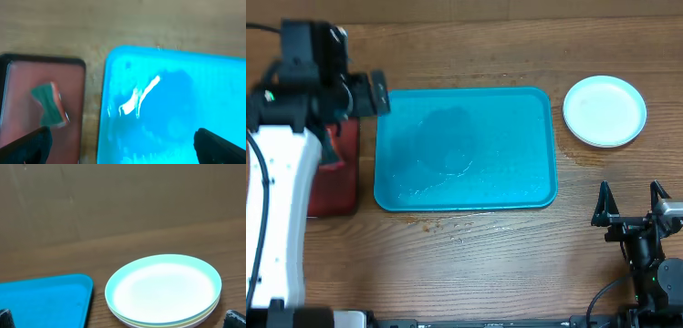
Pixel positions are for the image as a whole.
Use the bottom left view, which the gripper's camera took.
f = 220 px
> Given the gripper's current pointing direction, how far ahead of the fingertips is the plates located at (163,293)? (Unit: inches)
around 8.8 inches
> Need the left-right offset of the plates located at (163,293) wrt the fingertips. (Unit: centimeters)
7.6 centimeters right
